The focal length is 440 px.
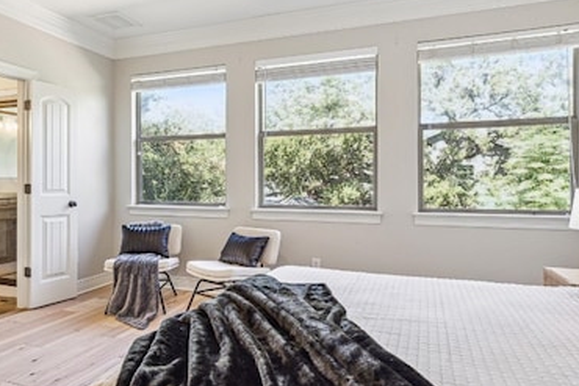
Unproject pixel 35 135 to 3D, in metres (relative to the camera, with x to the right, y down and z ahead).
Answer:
(-2.27, -0.52, 3.76)

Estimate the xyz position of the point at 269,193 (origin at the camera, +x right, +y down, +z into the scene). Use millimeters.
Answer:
(-199, -3, 4199)

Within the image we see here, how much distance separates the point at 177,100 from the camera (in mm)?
4538

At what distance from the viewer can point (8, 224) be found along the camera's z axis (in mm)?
4591

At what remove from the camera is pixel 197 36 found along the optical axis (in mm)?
4318

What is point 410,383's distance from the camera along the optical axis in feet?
3.10

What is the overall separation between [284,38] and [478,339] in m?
3.34

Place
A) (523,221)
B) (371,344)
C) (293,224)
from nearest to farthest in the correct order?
(371,344), (523,221), (293,224)

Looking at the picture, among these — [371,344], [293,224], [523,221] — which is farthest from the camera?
[293,224]

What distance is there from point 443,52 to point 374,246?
5.58 feet

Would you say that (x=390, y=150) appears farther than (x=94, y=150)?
No

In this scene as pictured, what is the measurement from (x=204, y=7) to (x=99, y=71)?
1539 mm

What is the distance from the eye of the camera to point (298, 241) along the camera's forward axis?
159 inches

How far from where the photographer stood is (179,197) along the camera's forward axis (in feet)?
14.9

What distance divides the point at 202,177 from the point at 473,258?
103 inches

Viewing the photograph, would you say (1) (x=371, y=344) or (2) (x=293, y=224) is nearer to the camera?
(1) (x=371, y=344)

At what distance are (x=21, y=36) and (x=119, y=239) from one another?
226 cm

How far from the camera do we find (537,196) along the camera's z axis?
3.46 meters

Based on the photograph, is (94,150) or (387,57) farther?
(94,150)

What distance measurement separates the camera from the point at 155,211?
180 inches

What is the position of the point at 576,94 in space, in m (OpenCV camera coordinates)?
(2.16, -0.75, 3.40)

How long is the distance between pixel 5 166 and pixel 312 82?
12.1 ft

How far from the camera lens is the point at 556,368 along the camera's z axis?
3.89 ft
